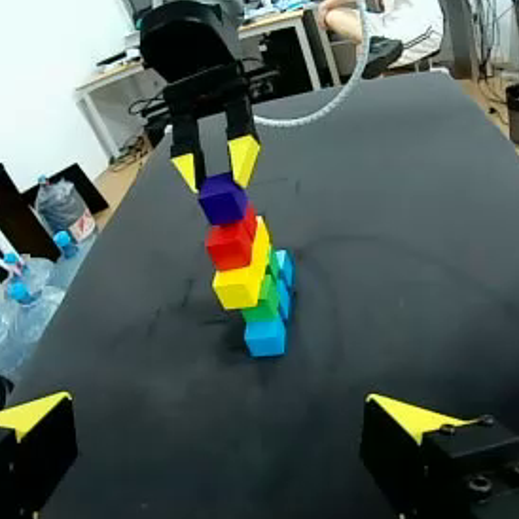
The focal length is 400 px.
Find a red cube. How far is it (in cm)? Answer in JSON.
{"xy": [228, 245], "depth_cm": 32.6}
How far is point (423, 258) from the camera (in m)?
0.381
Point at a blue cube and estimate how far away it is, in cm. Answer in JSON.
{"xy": [262, 336], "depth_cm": 35.2}
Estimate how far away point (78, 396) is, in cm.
40.9
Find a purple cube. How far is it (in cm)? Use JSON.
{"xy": [224, 199], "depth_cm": 31.5}
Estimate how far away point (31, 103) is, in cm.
239.5
